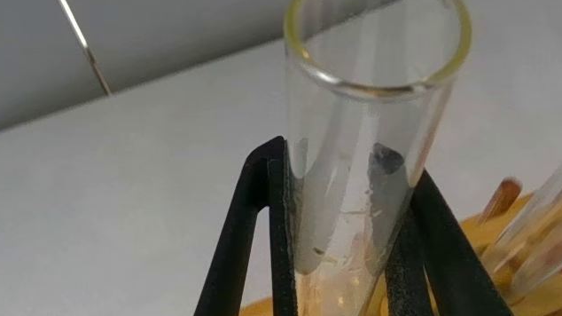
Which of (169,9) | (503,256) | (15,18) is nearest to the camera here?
(503,256)

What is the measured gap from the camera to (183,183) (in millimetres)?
323

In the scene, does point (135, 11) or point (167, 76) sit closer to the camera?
point (135, 11)

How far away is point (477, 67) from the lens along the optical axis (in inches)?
13.87

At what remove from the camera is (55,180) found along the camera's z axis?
330mm

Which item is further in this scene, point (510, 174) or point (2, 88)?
point (2, 88)

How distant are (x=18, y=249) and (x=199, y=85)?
141 millimetres

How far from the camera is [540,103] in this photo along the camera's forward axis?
335 mm

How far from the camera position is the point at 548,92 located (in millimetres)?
339

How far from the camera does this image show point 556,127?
1.067 ft

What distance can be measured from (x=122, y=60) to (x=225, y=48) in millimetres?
66

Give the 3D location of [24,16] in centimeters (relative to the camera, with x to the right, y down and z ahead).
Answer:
(-13.9, -7.6, 31.1)

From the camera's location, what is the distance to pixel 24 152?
342mm

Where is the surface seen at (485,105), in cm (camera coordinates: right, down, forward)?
(12.0, -3.1, 33.7)

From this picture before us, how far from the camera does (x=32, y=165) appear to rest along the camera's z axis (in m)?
0.337

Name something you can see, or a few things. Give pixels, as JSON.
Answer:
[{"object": "yellow tube", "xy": [364, 155]}]

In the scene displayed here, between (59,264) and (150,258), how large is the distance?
4.9cm
